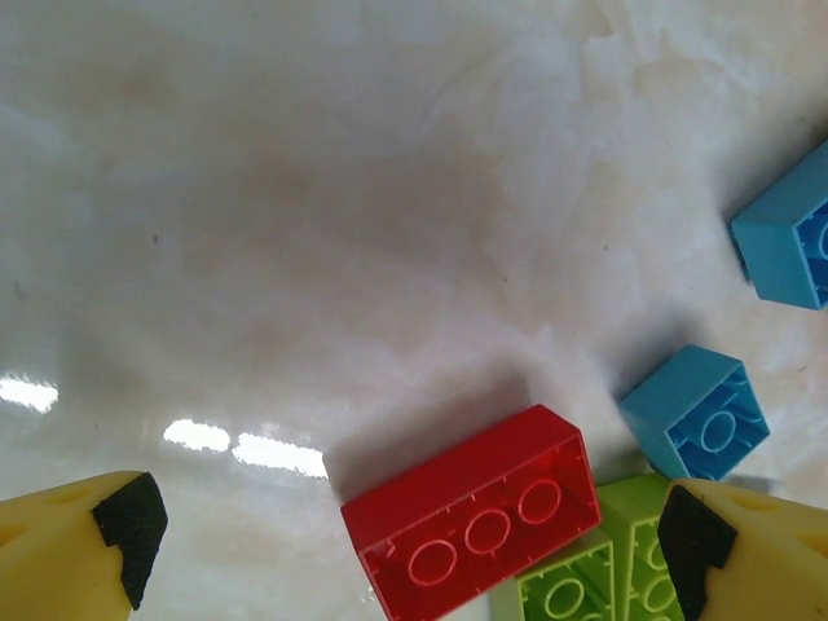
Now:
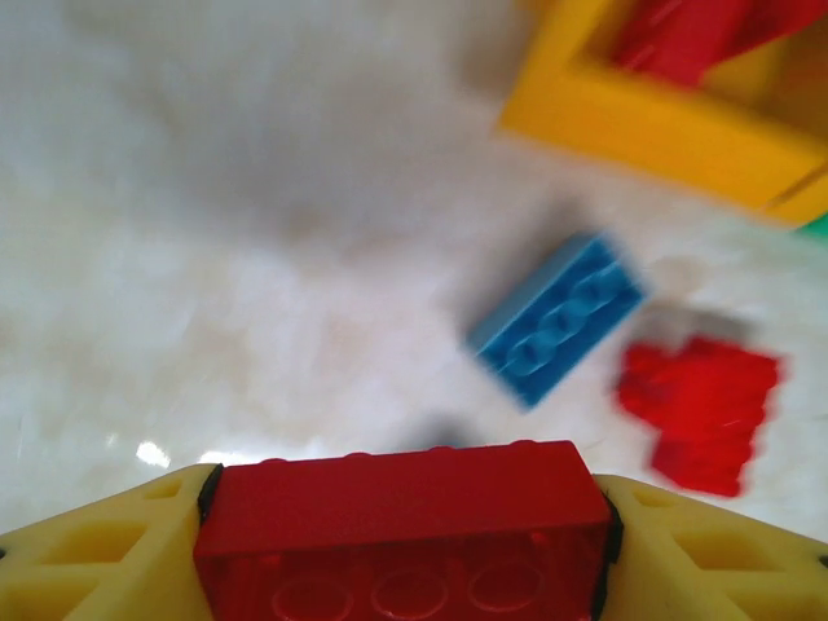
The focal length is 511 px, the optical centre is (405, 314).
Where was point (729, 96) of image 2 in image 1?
out of view
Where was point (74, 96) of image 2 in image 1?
out of view
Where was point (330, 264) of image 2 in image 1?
[615, 86]
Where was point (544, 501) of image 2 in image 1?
on the gripper
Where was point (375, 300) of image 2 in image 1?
[651, 148]
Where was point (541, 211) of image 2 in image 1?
out of view
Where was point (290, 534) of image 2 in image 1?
on the gripper
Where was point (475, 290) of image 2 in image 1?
[746, 160]
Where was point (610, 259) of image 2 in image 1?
out of view
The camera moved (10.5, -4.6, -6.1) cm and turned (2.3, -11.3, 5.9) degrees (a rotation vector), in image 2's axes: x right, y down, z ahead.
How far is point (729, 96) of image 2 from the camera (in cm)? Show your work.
Same point in image 1: out of view, so can't triangulate
Depth by eye ≈ 19.9 cm
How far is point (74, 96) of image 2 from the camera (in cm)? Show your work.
Same point in image 1: out of view, so can't triangulate
Depth by eye ≈ 16.7 cm
